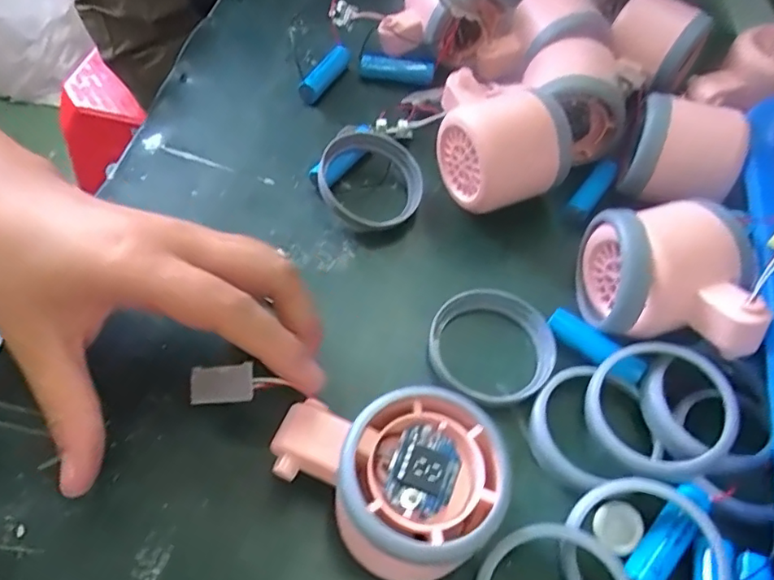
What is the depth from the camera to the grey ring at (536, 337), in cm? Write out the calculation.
Edges: (427, 348), (556, 348)
True span across the view ~ 6.1 cm
Span in the image = 556 - 427 = 129 px
Focal length ~ 570 px
Depth = focal length * true span / span in the image = 570 * 6.1 / 129 = 27.0 cm
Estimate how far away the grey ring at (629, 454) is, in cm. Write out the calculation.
Edges: (584, 411), (739, 411)
True span across the view ~ 6.6 cm
Span in the image = 739 - 584 = 155 px
Depth = focal length * true span / span in the image = 570 * 6.6 / 155 = 24.3 cm
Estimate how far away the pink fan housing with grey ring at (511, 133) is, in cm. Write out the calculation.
Edges: (468, 71), (468, 211)
True span across the view ~ 7.6 cm
Span in the image = 211 - 71 = 140 px
Depth = focal length * true span / span in the image = 570 * 7.6 / 140 = 30.9 cm
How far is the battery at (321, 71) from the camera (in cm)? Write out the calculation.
Edges: (347, 48), (301, 99)
True span across the view ~ 4.5 cm
Span in the image = sqrt((347 - 301)**2 + (99 - 48)**2) = 69 px
Depth = focal length * true span / span in the image = 570 * 4.5 / 69 = 37.2 cm
